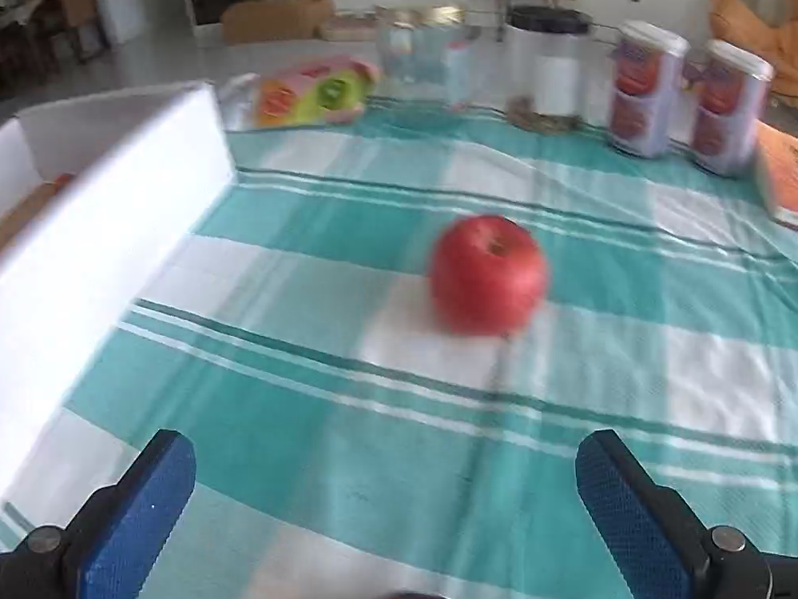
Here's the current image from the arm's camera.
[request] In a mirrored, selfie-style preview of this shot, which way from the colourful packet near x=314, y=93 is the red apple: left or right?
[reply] left
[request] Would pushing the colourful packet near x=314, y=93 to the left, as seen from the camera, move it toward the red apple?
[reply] no
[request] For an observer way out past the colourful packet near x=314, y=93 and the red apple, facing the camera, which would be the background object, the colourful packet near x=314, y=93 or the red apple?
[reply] the red apple
